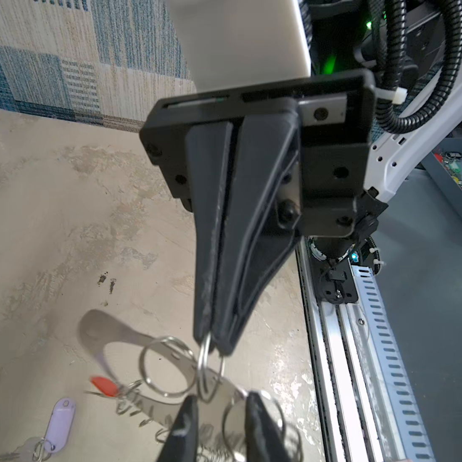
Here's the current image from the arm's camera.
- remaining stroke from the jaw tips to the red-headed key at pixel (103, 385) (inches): 6.5
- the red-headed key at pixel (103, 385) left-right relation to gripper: left
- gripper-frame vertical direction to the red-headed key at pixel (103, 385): down
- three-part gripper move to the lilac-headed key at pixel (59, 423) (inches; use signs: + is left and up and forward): 7.0, -8.4, 5.1
